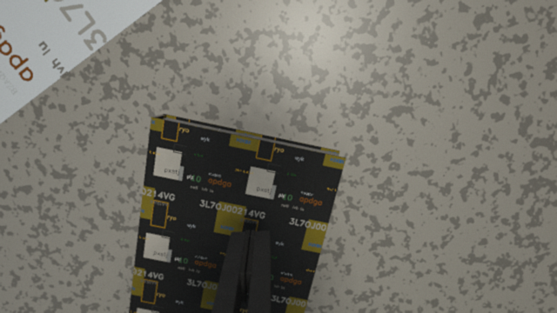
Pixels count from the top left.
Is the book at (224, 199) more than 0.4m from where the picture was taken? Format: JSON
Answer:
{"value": false}
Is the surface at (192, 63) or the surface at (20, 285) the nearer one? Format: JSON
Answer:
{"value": "surface at (192, 63)"}
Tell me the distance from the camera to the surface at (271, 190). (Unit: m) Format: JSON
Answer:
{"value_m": 0.186}
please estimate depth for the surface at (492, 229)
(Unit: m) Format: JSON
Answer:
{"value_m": 0.212}
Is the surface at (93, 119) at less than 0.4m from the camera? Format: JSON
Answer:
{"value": true}
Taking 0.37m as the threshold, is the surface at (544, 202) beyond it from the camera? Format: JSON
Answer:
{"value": false}
